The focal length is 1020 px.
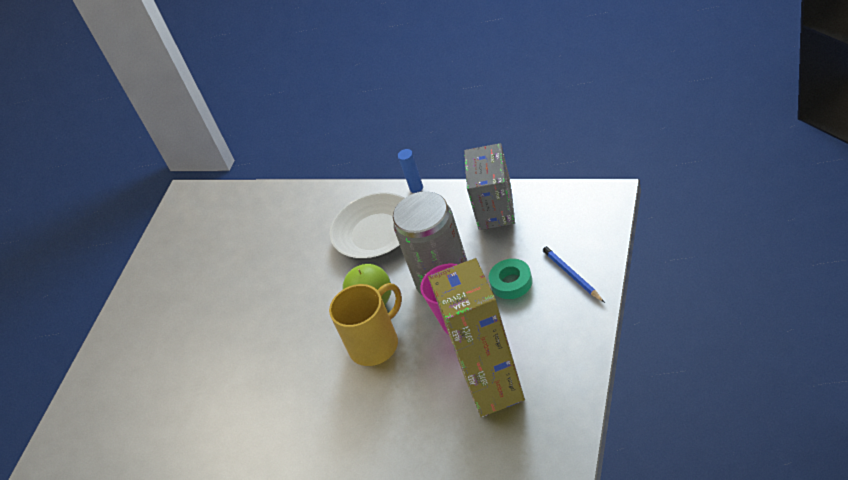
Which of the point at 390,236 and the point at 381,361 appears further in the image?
the point at 390,236

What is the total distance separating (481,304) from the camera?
1.23 m

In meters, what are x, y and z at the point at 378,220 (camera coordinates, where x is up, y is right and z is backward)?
(0.032, -0.075, -1.683)

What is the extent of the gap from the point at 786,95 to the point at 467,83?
898 mm

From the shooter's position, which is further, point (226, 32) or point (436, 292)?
point (226, 32)

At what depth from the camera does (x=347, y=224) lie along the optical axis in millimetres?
1685

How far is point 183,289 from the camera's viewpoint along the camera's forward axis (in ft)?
5.54

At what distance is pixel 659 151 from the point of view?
265.0 cm

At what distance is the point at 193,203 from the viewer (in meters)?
1.83

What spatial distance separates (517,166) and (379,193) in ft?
3.59

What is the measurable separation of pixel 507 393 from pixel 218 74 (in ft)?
7.52

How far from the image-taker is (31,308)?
9.236ft

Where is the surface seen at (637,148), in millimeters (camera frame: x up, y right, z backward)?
(240, 559, -2676)

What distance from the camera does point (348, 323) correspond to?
1.51 m

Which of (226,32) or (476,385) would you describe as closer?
(476,385)

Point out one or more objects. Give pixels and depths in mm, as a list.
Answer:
- box [489,186]: 1549 mm

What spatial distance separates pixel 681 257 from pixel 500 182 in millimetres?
990

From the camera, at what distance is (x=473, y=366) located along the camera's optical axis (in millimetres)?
1302
